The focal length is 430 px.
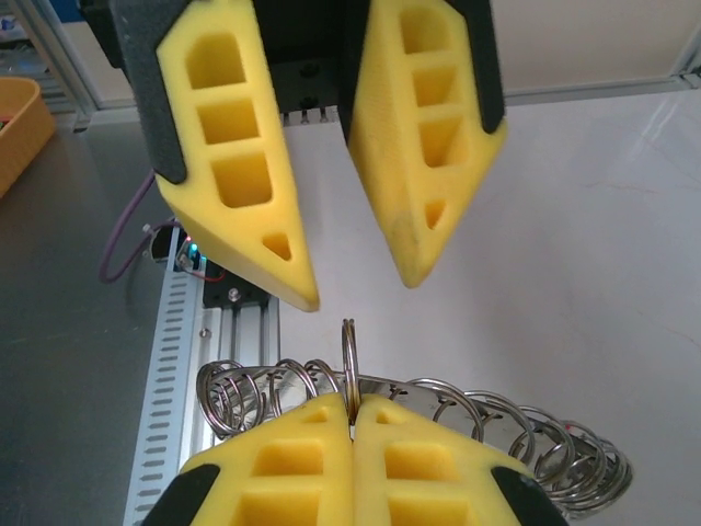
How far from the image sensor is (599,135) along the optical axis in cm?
61.2

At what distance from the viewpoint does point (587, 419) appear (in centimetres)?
38.1

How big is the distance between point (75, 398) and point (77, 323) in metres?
0.084

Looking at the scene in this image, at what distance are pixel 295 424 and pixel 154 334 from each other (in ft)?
1.366

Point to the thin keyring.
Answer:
(349, 356)

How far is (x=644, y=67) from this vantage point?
754 mm

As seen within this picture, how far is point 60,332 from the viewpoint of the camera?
44.7cm

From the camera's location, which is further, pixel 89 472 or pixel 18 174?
pixel 18 174

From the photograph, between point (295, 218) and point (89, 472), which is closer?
point (295, 218)

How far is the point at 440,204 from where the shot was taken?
0.093 meters

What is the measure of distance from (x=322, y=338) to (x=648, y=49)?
75.4cm

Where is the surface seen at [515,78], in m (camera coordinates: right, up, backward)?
(0.290, 0.320, -0.742)

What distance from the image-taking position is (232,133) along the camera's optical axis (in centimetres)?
8.9

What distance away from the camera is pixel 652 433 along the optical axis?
372 millimetres

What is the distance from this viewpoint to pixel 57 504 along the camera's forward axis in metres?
0.354

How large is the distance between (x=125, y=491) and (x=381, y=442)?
1.255 ft

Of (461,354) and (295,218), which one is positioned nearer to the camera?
(295,218)

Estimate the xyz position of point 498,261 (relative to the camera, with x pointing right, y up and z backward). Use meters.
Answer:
(0.170, 0.002, -0.486)
